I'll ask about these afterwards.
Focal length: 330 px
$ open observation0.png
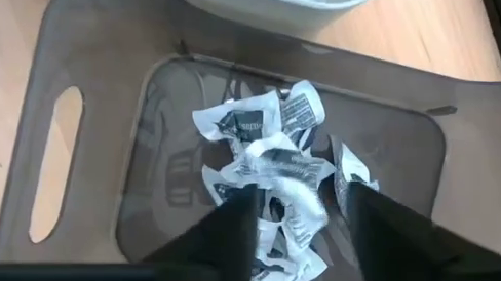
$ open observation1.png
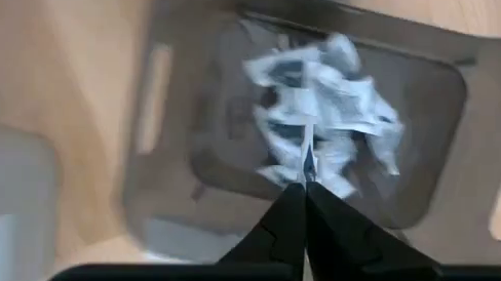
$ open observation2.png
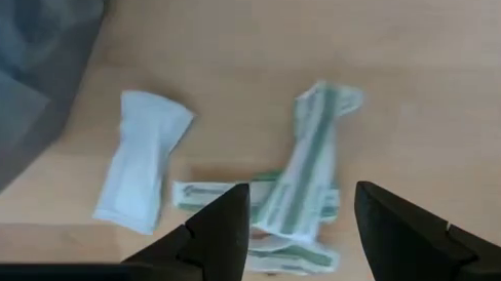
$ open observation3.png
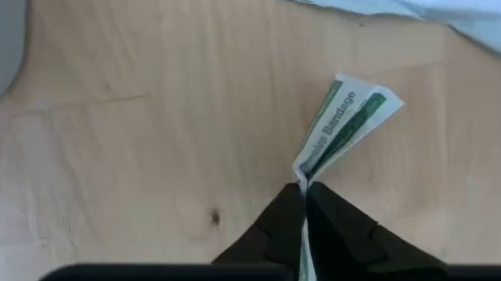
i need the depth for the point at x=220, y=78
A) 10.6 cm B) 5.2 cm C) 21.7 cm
A) 10.6 cm
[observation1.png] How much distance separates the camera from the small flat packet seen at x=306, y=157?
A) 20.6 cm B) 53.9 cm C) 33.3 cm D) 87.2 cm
A) 20.6 cm
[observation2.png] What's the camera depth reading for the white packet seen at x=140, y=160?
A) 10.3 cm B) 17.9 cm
B) 17.9 cm
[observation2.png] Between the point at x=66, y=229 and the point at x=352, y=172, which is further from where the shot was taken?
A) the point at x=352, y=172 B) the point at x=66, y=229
B) the point at x=66, y=229
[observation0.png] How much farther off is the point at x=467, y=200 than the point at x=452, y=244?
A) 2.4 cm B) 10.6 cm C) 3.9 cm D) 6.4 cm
B) 10.6 cm
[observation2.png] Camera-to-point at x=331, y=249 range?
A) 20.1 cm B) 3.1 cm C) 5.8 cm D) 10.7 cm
A) 20.1 cm
